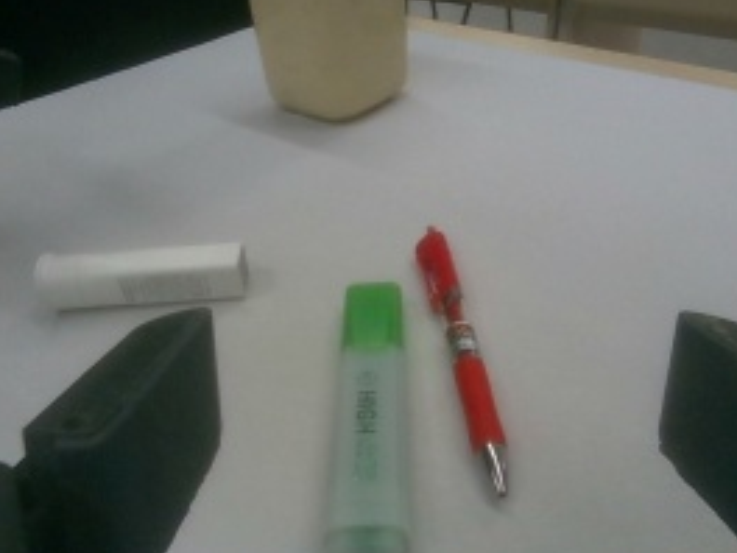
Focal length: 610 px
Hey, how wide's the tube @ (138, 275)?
25 millimetres
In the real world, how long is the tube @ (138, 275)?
92 millimetres
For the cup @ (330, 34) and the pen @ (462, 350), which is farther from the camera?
The cup
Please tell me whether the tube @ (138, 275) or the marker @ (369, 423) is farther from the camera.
The tube
